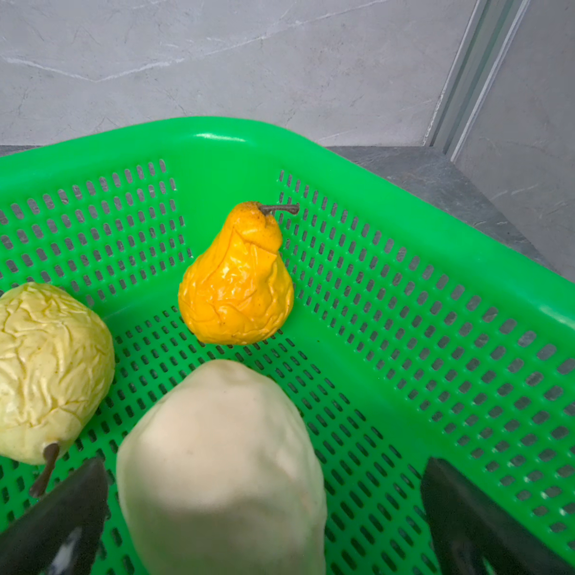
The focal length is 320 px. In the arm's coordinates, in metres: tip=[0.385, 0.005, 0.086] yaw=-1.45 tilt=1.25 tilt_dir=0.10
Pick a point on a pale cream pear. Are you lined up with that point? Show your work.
Pale cream pear: at (222, 458)
Where the gripper would land if it went straight down: (272, 480)
Error right in the image: about -0.016 m
Error up in the image: about 0.004 m
Image right, in the arm's axes = (cos(yaw), sin(yaw)) = (cos(-1.45), sin(-1.45)) = (0.121, -0.993)
Image up, in the arm's axes = (-sin(yaw), cos(yaw)) = (0.993, 0.121)
Move = error right * image right + error up * image up = -0.016 * (0.121, -0.993) + 0.004 * (0.993, 0.121) = (0.002, 0.016) m
New position = tip + move = (0.385, 0.005) + (0.002, 0.016) = (0.387, 0.021) m
Distance to move = sqrt(0.002^2 + 0.016^2) = 0.016 m
Lined up (within 0.02 m)? 0.016 < 0.02, so yes
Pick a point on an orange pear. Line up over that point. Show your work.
Orange pear: at (236, 293)
Where the gripper would land if it went straight down: (272, 480)
Error right in the image: about -0.019 m
Error up in the image: about 0.087 m
Image right, in the arm's axes = (cos(yaw), sin(yaw)) = (cos(-1.45), sin(-1.45)) = (0.121, -0.993)
Image up, in the arm's axes = (-sin(yaw), cos(yaw)) = (0.993, 0.121)
Move = error right * image right + error up * image up = -0.019 * (0.121, -0.993) + 0.087 * (0.993, 0.121) = (0.084, 0.029) m
New position = tip + move = (0.385, 0.005) + (0.084, 0.029) = (0.469, 0.034) m
Distance to move = sqrt(0.084^2 + 0.029^2) = 0.089 m
Lined up before the move (within 0.02 m)? 0.089 >= 0.02, so no
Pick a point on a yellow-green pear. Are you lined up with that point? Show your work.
Yellow-green pear: at (25, 370)
Where the gripper would land if it went straight down: (272, 480)
Error right in the image: about -0.096 m
Error up in the image: about 0.035 m
Image right, in the arm's axes = (cos(yaw), sin(yaw)) = (cos(-1.45), sin(-1.45)) = (0.121, -0.993)
Image up, in the arm's axes = (-sin(yaw), cos(yaw)) = (0.993, 0.121)
Move = error right * image right + error up * image up = -0.096 * (0.121, -0.993) + 0.035 * (0.993, 0.121) = (0.023, 0.100) m
New position = tip + move = (0.385, 0.005) + (0.023, 0.100) = (0.408, 0.105) m
Distance to move = sqrt(0.023^2 + 0.100^2) = 0.103 m
Lined up (within 0.02 m)? 0.103 >= 0.02, so no
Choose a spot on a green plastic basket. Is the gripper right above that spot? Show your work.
Green plastic basket: at (476, 349)
Where the gripper would land if it went straight down: (272, 480)
Error right in the image: about 0.089 m
Error up in the image: about 0.052 m
Image right, in the arm's axes = (cos(yaw), sin(yaw)) = (cos(-1.45), sin(-1.45)) = (0.121, -0.993)
Image up, in the arm's axes = (-sin(yaw), cos(yaw)) = (0.993, 0.121)
Move = error right * image right + error up * image up = 0.089 * (0.121, -0.993) + 0.052 * (0.993, 0.121) = (0.062, -0.082) m
New position = tip + move = (0.385, 0.005) + (0.062, -0.082) = (0.447, -0.077) m
Distance to move = sqrt(0.062^2 + (-0.082)^2) = 0.103 m
Lined up (within 0.02 m)? 0.103 >= 0.02, so no
